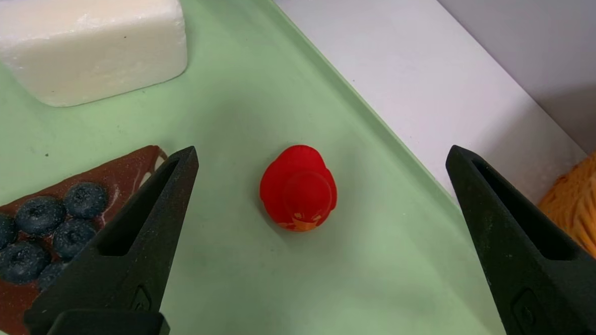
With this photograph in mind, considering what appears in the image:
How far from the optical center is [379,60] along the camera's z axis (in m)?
0.274

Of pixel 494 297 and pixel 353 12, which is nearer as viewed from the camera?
pixel 494 297

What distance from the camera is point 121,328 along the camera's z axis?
0.179 feet

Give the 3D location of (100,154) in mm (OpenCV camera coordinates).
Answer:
(-114, -7, 186)

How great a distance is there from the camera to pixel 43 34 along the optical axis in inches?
5.52

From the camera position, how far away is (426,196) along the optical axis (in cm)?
23.4

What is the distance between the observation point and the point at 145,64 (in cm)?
18.5

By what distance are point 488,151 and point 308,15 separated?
0.613 feet

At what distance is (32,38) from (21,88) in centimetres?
6.7

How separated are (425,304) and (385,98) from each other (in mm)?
153

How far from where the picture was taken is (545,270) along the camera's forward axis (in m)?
0.068

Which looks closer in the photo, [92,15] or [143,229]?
[143,229]

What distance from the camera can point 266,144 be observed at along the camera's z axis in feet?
0.710

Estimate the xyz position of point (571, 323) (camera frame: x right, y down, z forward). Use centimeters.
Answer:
(5.1, 2.9, 6.2)

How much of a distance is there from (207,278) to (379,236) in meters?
0.111

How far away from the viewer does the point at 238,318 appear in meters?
0.176

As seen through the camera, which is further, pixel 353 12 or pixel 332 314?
pixel 353 12
